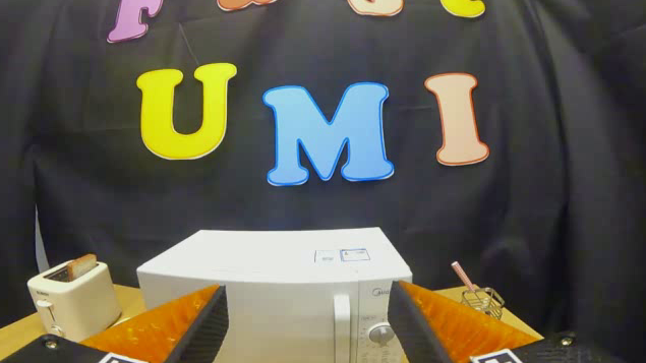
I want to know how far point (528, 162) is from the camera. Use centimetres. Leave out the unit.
78.2

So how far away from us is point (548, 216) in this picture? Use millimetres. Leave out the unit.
721

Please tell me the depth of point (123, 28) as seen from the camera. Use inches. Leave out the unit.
35.4

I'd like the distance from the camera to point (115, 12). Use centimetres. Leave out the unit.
90.0

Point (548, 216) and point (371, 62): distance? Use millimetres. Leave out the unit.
682

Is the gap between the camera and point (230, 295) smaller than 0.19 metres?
No

